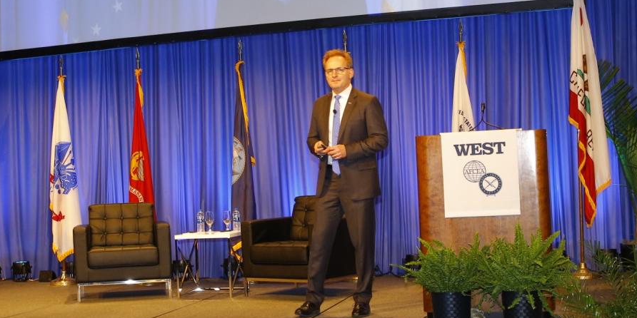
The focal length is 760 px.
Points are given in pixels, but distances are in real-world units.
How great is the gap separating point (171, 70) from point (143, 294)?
2.64 meters

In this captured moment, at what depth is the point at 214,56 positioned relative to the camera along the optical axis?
7.95 metres

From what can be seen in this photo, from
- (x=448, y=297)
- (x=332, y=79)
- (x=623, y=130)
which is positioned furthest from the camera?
(x=623, y=130)

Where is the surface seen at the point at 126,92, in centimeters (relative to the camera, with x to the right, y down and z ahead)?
(-209, -72, 822)

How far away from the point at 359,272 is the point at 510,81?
10.4 feet

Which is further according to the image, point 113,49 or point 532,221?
point 113,49

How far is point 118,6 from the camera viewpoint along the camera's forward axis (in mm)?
7891

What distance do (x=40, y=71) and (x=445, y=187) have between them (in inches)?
237

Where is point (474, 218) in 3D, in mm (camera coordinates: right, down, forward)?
(819, 313, 3999)

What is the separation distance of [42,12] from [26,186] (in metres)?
1.94

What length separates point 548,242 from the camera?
3.65 meters

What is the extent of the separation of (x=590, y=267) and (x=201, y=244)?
3.79 metres

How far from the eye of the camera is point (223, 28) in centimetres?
755

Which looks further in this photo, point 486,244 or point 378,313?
point 378,313

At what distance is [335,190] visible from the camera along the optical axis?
15.3 ft

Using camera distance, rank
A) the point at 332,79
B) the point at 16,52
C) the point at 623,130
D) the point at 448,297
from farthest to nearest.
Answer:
the point at 16,52
the point at 623,130
the point at 332,79
the point at 448,297

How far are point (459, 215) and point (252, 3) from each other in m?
4.21

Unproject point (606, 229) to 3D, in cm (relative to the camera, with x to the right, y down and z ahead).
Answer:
(258, 64, 683)

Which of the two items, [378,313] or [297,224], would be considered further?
[297,224]

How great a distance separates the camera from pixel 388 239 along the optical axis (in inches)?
289

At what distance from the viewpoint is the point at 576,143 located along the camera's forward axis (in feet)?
22.6

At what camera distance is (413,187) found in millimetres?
7273

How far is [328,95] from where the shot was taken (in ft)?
16.0
